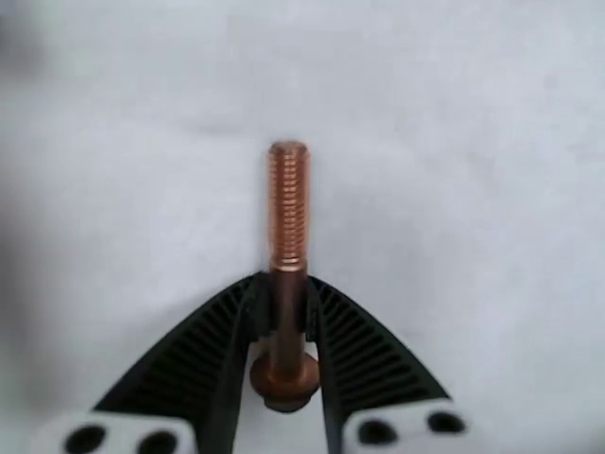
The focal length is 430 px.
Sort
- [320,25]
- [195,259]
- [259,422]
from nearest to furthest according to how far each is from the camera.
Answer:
[320,25], [195,259], [259,422]

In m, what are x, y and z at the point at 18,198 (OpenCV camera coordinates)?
(-0.073, -0.007, 0.110)

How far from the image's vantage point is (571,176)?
0.449 ft

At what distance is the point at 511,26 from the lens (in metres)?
0.113

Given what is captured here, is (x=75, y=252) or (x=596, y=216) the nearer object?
(x=75, y=252)

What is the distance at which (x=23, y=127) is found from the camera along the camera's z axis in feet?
0.340

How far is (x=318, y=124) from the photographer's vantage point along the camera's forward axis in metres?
0.116

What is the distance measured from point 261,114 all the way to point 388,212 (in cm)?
4.8

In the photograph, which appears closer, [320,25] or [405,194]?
[320,25]

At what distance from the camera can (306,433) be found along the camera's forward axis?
0.163 meters

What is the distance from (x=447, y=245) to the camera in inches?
5.44

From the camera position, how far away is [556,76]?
0.397 feet

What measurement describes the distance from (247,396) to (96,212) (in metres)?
0.080

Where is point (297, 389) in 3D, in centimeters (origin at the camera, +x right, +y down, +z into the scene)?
(-0.2, 5.0, 13.2)

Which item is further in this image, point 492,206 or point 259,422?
point 259,422

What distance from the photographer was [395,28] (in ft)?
0.351

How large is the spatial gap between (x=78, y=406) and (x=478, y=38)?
16.2 cm

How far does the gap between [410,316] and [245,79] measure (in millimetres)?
96

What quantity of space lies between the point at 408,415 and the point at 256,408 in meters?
0.089

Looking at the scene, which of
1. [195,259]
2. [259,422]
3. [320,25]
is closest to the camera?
[320,25]

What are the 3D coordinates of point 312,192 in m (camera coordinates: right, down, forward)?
(0.003, -0.010, 0.125)

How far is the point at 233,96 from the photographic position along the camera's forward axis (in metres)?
0.110

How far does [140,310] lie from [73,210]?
36 millimetres
